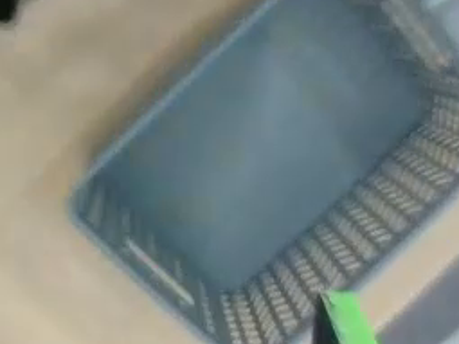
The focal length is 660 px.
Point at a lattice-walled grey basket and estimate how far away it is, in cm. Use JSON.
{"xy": [315, 137], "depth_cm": 59.6}
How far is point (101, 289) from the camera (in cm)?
62.3
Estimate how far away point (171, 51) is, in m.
0.573
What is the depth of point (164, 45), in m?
0.571
